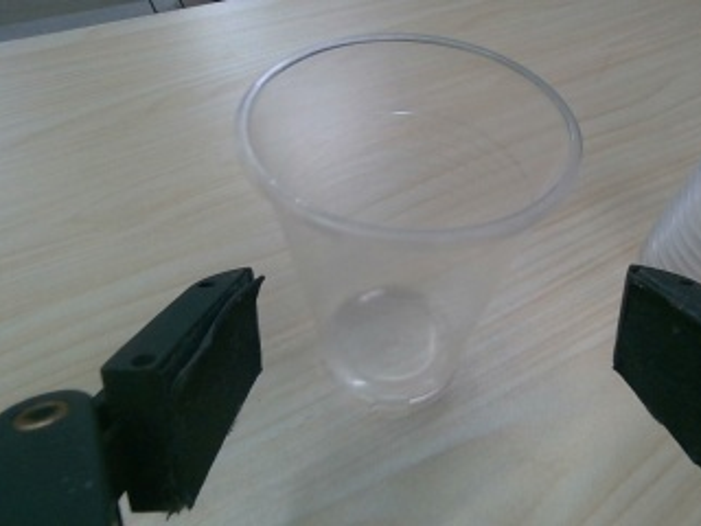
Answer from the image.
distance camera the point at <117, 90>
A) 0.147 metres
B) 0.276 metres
B
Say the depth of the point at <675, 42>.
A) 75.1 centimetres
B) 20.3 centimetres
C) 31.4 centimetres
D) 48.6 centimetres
C
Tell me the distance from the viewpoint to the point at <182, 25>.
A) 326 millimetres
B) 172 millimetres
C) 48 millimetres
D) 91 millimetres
A
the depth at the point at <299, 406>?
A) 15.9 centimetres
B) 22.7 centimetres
A
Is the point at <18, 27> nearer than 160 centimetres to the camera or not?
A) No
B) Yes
B
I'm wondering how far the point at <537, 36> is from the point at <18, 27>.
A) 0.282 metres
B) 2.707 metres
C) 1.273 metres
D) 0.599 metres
C
